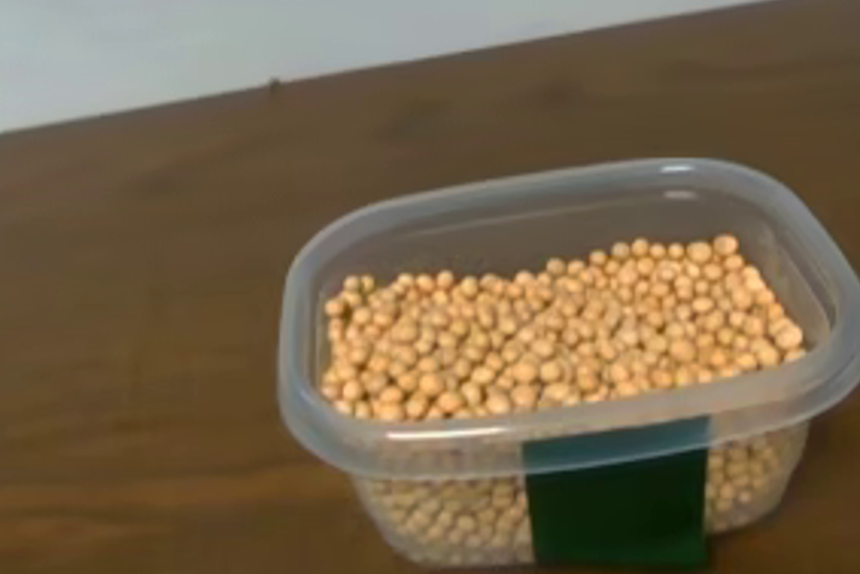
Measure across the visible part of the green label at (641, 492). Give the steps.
Real span ≈ 4.6 cm
Edges: (530, 492), (703, 492)
Span in the image = 703 − 530 = 173 px
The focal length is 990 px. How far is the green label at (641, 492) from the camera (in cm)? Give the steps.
Depth = focal length × real span ÷ span in the image = 990 × 4.6 ÷ 173 = 26.3 cm
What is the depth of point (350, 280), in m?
0.320
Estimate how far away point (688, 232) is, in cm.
32.5
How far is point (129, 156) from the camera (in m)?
0.571
